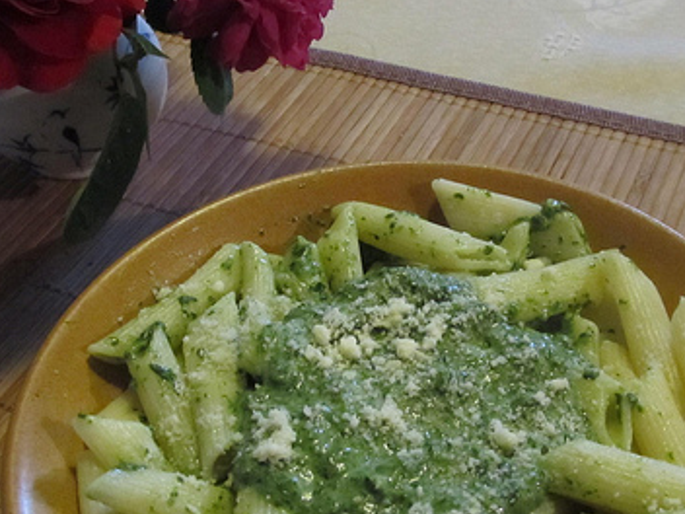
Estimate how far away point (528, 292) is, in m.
0.332
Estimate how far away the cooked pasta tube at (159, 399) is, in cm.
31.0
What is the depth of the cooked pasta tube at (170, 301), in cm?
33.6
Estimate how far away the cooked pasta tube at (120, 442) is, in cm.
29.2
